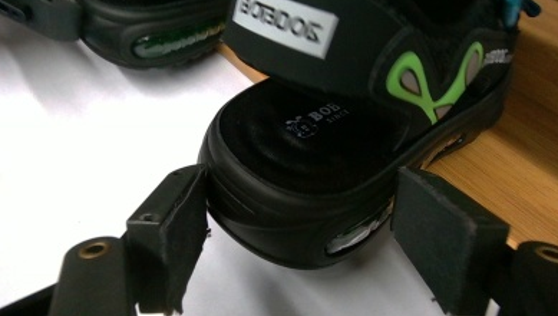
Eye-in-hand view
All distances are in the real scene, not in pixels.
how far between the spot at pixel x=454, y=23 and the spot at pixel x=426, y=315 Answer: about 4.2 in
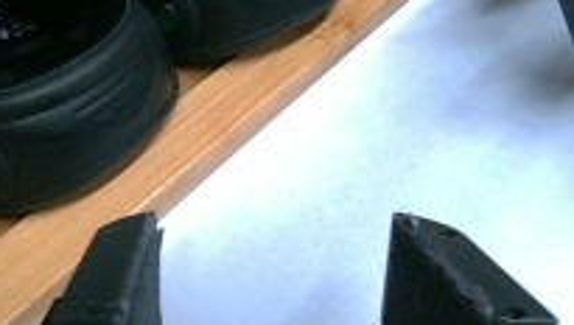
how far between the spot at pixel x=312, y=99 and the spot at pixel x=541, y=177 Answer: about 2.7 in
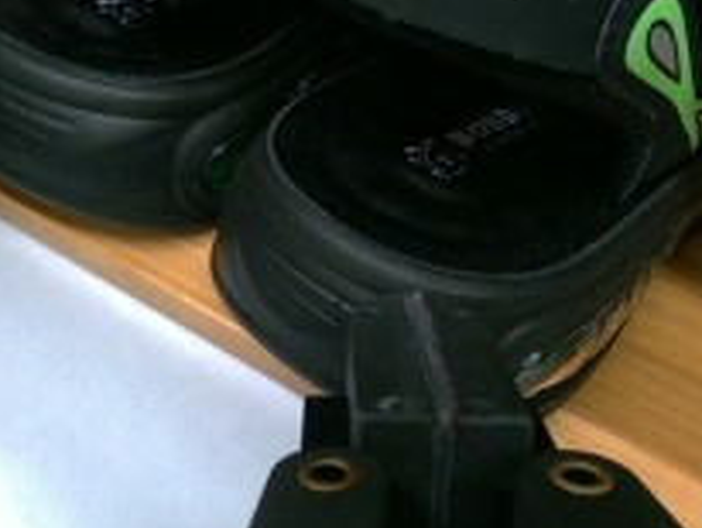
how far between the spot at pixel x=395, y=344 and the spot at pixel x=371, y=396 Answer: about 0.4 in
